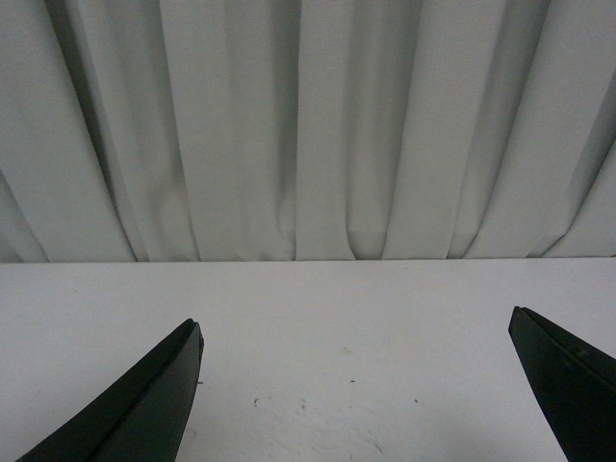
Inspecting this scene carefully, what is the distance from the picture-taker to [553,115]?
0.41 meters

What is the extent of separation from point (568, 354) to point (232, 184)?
429 mm

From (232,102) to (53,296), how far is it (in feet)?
1.14

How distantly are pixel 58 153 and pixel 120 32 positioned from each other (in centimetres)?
16.6

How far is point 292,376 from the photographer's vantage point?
1.271 ft

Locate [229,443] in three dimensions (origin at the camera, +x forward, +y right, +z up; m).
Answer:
(0.328, -0.068, -0.179)

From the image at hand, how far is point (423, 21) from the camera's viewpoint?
371 mm

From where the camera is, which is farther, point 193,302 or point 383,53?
point 193,302

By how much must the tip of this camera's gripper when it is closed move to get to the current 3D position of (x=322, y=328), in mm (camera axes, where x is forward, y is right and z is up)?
(345, 9, -86)

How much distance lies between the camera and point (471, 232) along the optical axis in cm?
52.8

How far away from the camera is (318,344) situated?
42.5 cm

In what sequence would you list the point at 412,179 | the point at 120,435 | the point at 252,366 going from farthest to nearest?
the point at 412,179 > the point at 252,366 > the point at 120,435

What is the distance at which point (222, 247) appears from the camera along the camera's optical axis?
540mm

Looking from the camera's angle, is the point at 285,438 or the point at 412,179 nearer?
the point at 285,438

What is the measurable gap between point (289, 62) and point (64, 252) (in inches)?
16.48

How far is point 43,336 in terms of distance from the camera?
43.9 cm

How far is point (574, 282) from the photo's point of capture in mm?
512

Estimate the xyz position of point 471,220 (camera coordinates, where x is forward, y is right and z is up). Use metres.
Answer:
(0.514, 0.219, 0.020)

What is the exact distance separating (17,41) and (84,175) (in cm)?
15.1

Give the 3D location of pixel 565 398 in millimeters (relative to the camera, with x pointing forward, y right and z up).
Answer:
(81, 55, -35)

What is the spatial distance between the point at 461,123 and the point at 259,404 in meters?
0.36

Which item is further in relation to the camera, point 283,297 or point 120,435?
point 283,297

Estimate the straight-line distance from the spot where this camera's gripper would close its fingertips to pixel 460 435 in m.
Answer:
0.30

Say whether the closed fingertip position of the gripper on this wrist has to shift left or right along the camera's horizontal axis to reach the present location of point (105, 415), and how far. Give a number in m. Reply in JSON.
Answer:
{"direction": "left", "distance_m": 0.043}

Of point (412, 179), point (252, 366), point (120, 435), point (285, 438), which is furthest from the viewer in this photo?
point (412, 179)

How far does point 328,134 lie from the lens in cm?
42.3

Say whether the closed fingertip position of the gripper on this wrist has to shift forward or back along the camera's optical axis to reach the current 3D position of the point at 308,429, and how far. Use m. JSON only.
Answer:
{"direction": "forward", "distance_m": 0.238}
